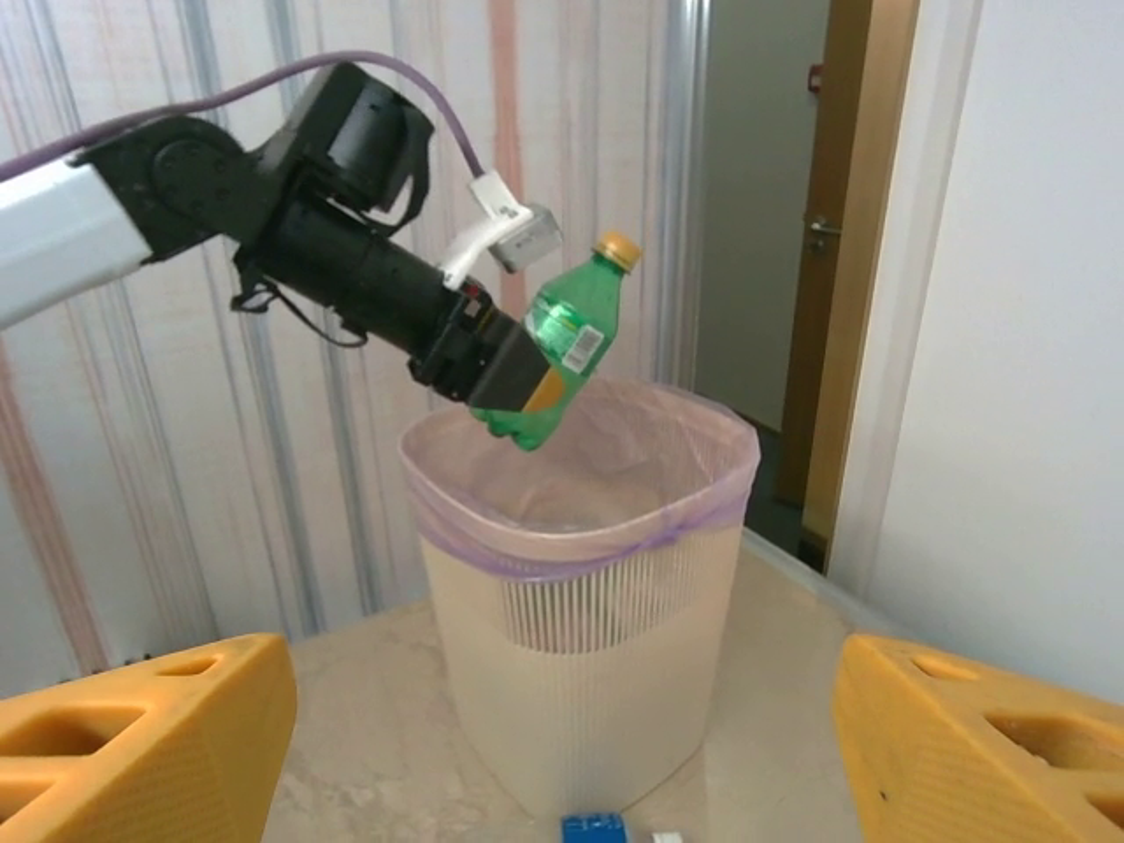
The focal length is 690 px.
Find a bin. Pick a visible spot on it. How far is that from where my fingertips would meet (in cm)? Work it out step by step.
Where the fingertips would meet: pixel (562, 666), depth ≈ 9.4 cm
Bin: pixel (580, 633), depth ≈ 47.2 cm
Forward = object depth - fingertip depth = 47.2 - 9.4 = 37.8 cm
Right of the fingertips ≈ 1.5 cm
Down from the fingertips ≈ 11.3 cm
Distance = √(forward² + right² + down²) = √(37.8² + 1.5² + 11.3²) = 39.5 cm
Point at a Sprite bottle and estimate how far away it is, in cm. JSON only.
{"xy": [571, 334], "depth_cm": 43.5}
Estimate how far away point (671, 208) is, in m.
0.91
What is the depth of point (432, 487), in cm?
47.1
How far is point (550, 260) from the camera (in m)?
0.86
